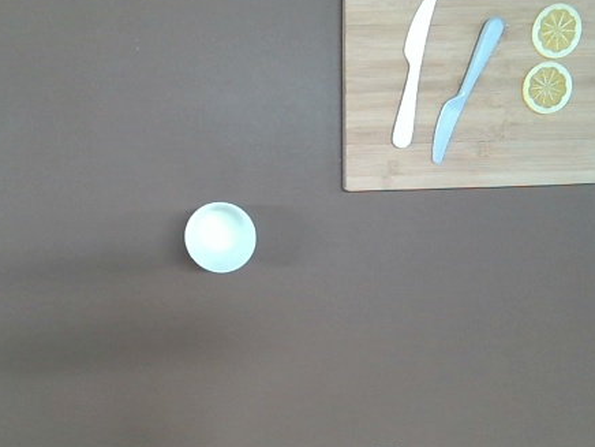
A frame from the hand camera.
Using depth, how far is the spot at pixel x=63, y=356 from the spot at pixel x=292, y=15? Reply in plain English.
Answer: Close to 502 millimetres.
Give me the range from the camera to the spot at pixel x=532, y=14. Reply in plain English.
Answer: Looks like 662 millimetres.
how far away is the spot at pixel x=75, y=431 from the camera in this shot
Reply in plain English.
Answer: I'd say 653 millimetres.
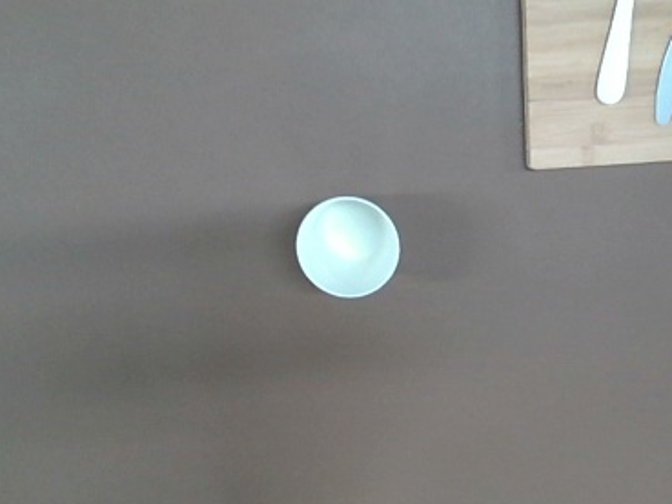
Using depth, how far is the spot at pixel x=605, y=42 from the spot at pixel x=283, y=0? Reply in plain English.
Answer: Close to 259 millimetres.
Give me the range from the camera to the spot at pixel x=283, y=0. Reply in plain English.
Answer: Looks like 579 millimetres.
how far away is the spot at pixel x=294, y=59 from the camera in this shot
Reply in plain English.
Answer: I'd say 588 millimetres.
